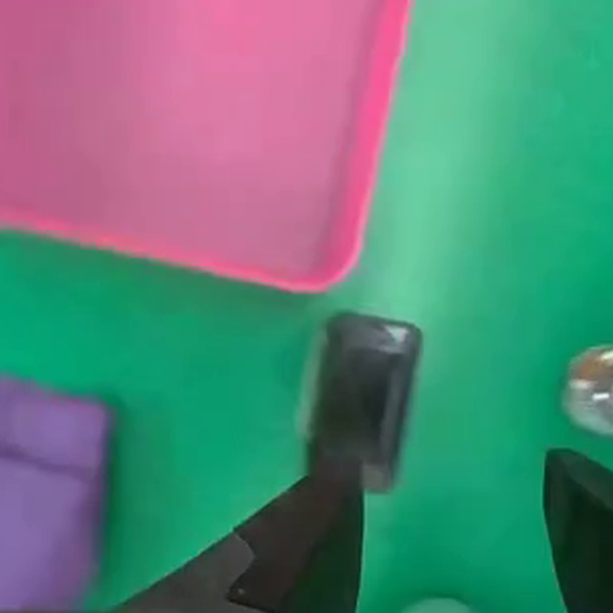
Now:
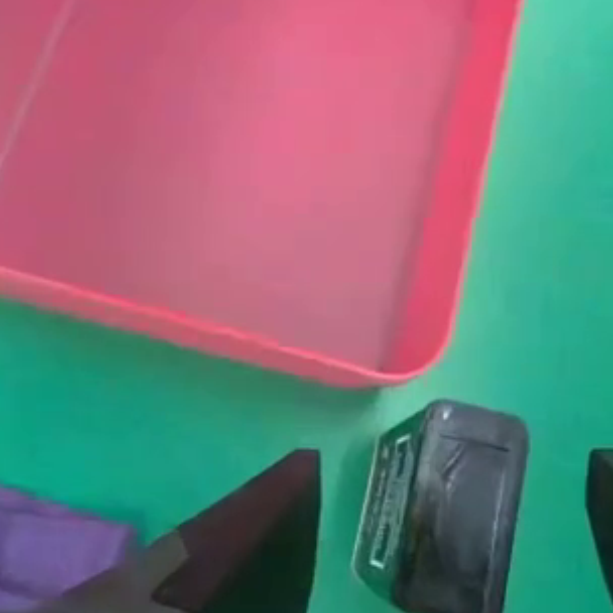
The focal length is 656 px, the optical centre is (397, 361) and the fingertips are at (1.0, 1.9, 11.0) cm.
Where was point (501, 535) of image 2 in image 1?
[392, 421]
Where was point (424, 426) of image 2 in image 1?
[338, 336]
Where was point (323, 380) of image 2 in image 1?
[259, 284]
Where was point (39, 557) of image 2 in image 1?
[41, 433]
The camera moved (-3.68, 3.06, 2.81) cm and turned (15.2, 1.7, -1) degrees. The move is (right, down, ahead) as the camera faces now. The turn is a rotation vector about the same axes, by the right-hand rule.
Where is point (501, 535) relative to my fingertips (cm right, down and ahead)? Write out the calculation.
In image 1: (392, 421)
Lens distortion: small
Corrected for the turn = (392, 421) rotated by (-15.2, -1.7, 1) degrees = (369, 605)
Shift in x = 369 - 501 = -132 px
Pixels from centre = 369 - 397 = -28 px
Depth = (focal length * move right - pixels from centre * move ahead) / shift = (656 * (-3.68) - (-28) * 2.81) / (-132) = (-2414.08 - (-78.68)) / (-132) = -2335.4 / (-132) = 17.7 cm
Right of the camera = (x - centre x) * depth / focal length = (501 - 397) * 17.7 / 656 = 2.8 cm
Down from the camera = (y - centre y) * depth / focal length = (535 - 361) * 17.7 / 656 = 4.7 cm
Offset = (right, down, depth) - fingertips = (2.8, 4.7, 17.7) - (1.0, 1.9, 11.0) = (1.8, 2.8, 6.7) cm
Would closing now pinch that exact spot? no
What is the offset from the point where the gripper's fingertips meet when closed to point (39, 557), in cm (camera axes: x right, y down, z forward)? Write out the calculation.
In image 1: (41, 433)
Lens distortion: small
Corrected for the turn = (41, 433) rotated by (-15.2, -1.7, 1) degrees = (-13, 615)
Shift in y = 615 - 557 = 58 px
Pixels from centre = 615 - 361 = 254 px
Depth = (focal length * move down - pixels from centre * move ahead) / shift = (656 * 3.06 - 254 * 2.81) / 58 = (2007.36 - 713.74) / 58 = 1293.62 / 58 = 22.3 cm
Right of the camera ≈ -12.3 cm
Down from the camera ≈ 6.8 cm
Offset = (right, down, depth) - fingertips = (-12.3, 6.8, 22.3) - (1.0, 1.9, 11.0) = (-13.3, 4.9, 11.3) cm
Would closing now pinch that exact spot? no
